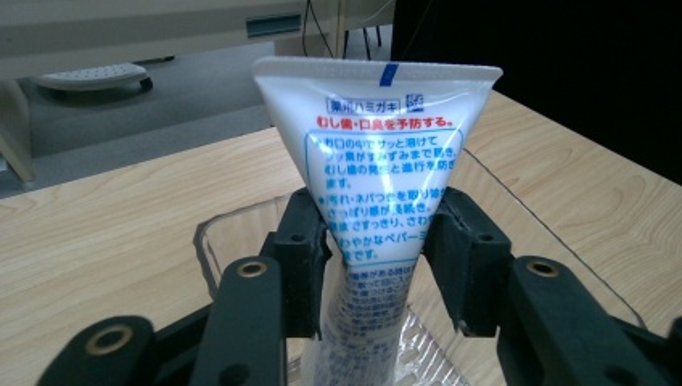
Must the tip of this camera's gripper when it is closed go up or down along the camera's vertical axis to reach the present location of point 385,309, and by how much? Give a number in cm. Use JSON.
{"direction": "down", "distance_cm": 2.3}

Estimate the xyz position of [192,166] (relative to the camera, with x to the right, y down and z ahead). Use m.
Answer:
(-0.130, -0.023, 0.304)

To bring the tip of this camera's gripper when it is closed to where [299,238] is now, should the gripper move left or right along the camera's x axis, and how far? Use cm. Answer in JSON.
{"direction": "left", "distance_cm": 1.9}

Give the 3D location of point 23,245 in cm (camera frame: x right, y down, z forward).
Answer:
(-21.2, 3.5, 23.1)

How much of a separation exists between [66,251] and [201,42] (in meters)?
1.083

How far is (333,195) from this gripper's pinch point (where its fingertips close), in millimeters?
33

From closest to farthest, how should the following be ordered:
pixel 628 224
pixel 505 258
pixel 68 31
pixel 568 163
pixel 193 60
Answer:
1. pixel 505 258
2. pixel 628 224
3. pixel 568 163
4. pixel 68 31
5. pixel 193 60

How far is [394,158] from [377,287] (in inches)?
1.29

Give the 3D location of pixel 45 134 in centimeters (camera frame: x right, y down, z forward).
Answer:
(-108.6, -21.7, 127.3)

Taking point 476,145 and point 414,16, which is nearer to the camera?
point 476,145

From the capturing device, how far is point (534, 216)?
27.6 cm

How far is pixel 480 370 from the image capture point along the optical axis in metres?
0.192

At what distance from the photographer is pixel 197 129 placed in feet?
4.477

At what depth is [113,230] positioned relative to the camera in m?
0.246

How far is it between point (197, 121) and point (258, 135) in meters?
1.192

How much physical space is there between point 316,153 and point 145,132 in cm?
146.0

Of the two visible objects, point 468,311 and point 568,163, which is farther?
point 568,163

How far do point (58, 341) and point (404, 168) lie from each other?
215mm

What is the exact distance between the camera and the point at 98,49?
39.40 inches

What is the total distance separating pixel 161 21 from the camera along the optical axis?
1.040m

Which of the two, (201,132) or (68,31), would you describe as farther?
(201,132)

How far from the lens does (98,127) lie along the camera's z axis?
132.2 cm

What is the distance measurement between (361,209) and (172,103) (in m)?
1.628

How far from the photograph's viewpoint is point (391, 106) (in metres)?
0.082

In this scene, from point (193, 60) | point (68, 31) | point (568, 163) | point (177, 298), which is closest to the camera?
point (177, 298)

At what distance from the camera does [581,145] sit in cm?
37.5

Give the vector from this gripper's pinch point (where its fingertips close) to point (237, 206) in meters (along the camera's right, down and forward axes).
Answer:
(-0.091, 0.003, 0.159)
